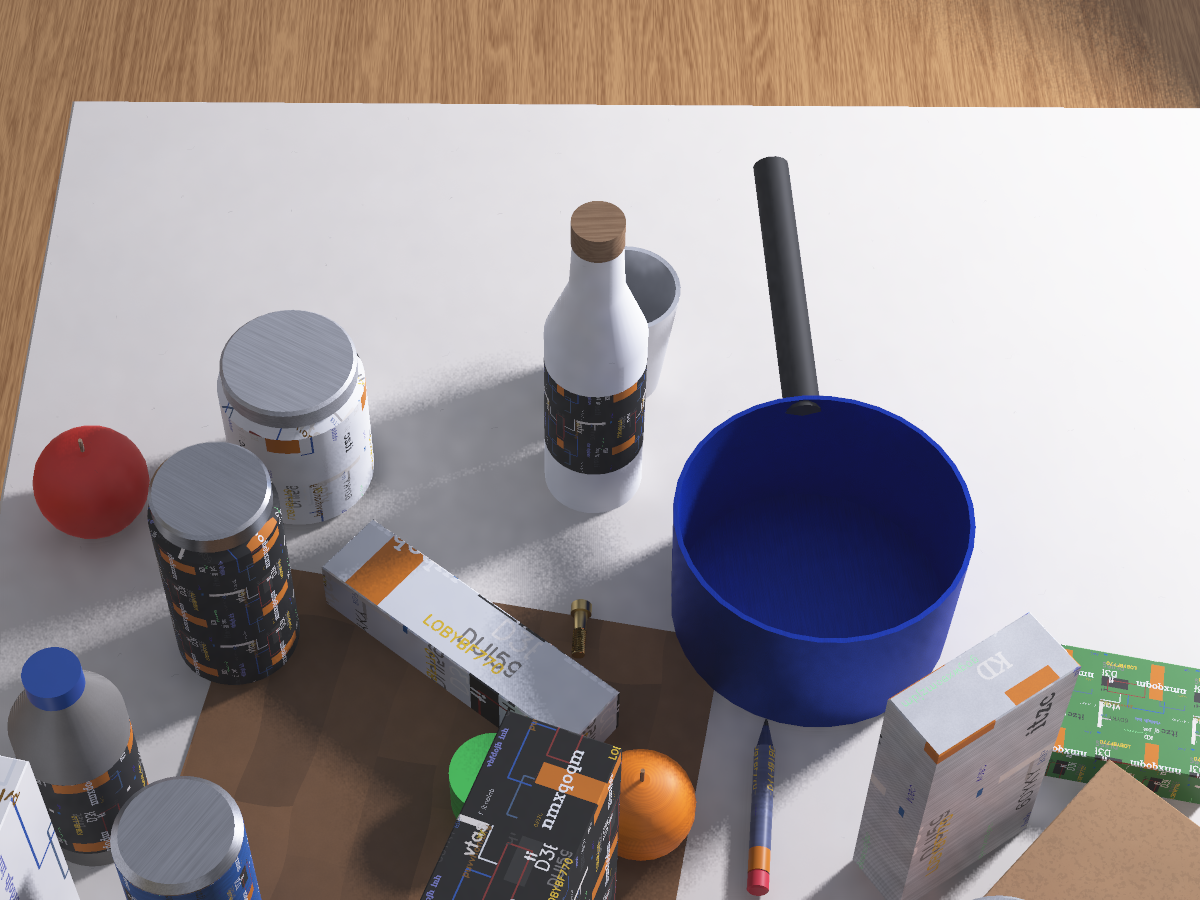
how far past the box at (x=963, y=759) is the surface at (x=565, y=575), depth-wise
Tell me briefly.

With the box at (x=963, y=759) set to zero depth, the surface at (x=565, y=575) sits at 24 centimeters.

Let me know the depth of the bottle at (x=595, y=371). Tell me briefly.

The depth of the bottle at (x=595, y=371) is 132 centimeters.

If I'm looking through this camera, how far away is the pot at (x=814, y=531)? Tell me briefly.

The camera sees the pot at (x=814, y=531) at a depth of 142 centimeters.

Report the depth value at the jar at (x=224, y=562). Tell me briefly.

The camera is separated from the jar at (x=224, y=562) by 124 centimeters.

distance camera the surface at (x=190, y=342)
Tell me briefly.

The surface at (x=190, y=342) appears at a camera distance of 150 centimeters.

